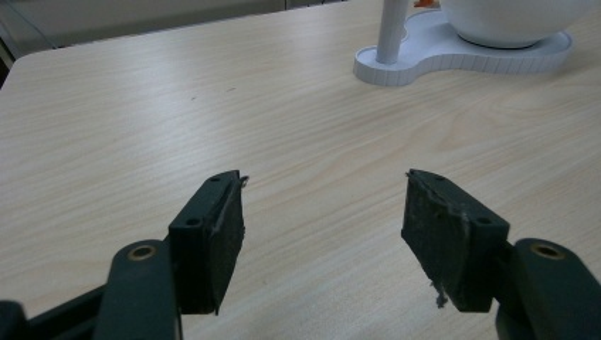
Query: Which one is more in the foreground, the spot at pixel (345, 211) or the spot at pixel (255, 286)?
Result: The spot at pixel (255, 286).
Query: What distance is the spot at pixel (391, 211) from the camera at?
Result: 16.5 cm from the camera.
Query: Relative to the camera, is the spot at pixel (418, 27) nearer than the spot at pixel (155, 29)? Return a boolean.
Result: true
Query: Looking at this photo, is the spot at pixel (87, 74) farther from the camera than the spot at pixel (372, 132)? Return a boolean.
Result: true
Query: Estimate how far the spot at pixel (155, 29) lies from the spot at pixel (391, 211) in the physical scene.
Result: 165.1 cm
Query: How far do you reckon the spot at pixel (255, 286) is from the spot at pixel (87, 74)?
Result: My estimate is 29.0 cm.
